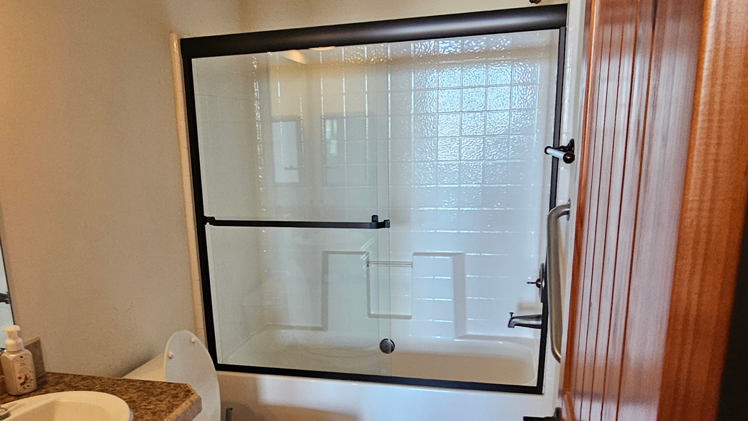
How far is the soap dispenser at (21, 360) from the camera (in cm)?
144.9
